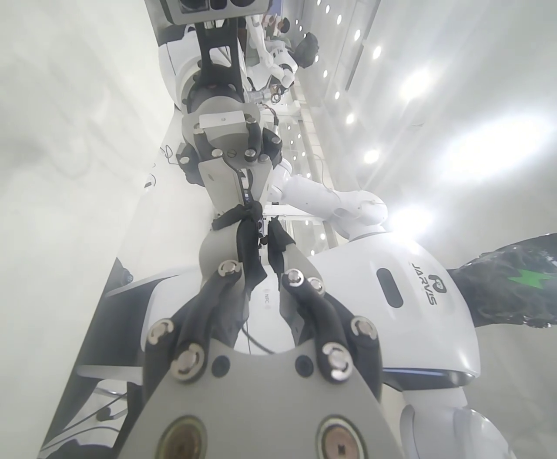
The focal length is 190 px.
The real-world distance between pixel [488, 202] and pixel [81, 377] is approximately 4.18 m.
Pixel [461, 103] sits 2.83 m from the camera.
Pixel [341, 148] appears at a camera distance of 5.01 m.
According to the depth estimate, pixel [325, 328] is 0.07 m from the camera.
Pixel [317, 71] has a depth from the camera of 5.57 m.
